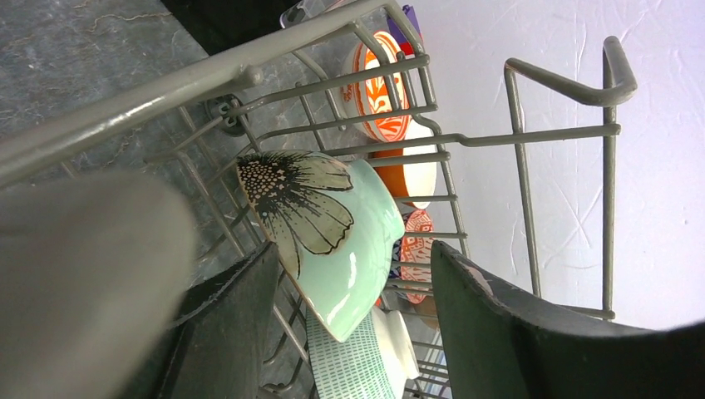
Query: Can you tell how much farther the camera is from the surface at (x=560, y=270) than from the surface at (x=599, y=61)?
Result: roughly 5.7 in
Query: What is the distance between the camera and the surface at (x=201, y=210)?
Result: roughly 9.7 in
Query: Depth difference? the surface at (x=244, y=227) vs. the surface at (x=230, y=66).
Result: roughly 7.8 in
